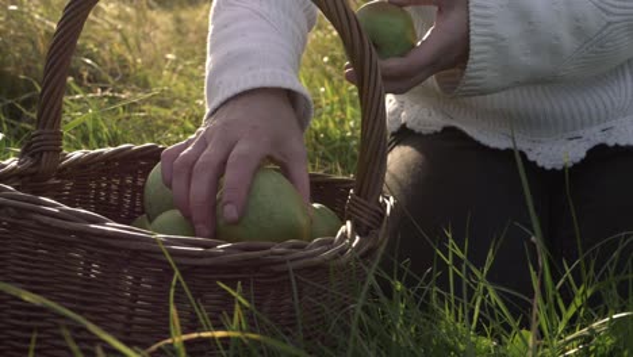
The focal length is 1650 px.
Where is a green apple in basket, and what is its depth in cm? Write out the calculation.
Location: (267, 212)
Edge pixels: (215, 229), (303, 202)
Apparent size = sqrt((303 - 215)^2 + (229 - 202)^2) = 92 px
Physical size: about 8.3 cm
Distance from the camera = focal length * physical size / apparent size = 1650 * 8.3 / 92 = 148.9 cm
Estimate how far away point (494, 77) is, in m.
1.622
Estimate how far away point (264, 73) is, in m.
1.543
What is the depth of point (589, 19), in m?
1.637
